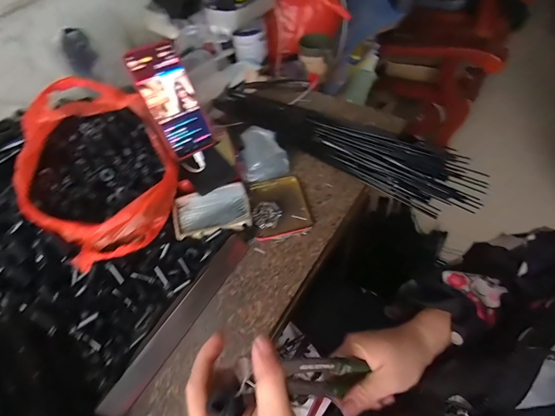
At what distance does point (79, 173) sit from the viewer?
46.5 cm

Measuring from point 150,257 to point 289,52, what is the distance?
68.4cm

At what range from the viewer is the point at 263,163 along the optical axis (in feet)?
1.749

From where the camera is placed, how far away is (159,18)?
689mm

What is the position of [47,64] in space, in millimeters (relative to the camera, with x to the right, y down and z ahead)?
(-464, -290, 578)

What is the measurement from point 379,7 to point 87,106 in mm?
1120

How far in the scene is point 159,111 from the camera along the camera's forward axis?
1.440 feet

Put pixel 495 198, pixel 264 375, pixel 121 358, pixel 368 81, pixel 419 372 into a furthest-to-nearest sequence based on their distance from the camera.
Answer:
pixel 495 198
pixel 368 81
pixel 121 358
pixel 419 372
pixel 264 375

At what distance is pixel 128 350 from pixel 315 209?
0.363m

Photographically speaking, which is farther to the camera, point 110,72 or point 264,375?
point 110,72

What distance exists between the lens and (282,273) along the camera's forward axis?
456 mm

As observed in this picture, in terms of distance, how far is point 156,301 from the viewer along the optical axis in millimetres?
436

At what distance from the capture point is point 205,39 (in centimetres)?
73.0

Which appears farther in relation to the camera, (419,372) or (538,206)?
(538,206)

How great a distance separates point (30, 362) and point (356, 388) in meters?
0.394

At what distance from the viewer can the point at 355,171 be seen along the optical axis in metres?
0.547

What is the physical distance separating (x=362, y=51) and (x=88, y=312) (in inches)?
43.52

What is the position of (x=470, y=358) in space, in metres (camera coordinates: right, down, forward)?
(0.168, 0.132, 0.251)

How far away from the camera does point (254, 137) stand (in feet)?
1.841

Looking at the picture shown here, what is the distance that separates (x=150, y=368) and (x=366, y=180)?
1.510ft

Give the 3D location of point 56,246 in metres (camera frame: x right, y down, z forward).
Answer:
(-0.329, 0.057, 0.427)

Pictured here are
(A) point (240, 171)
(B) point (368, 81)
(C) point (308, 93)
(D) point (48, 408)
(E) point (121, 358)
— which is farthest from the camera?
(B) point (368, 81)

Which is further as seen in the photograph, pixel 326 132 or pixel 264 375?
pixel 326 132
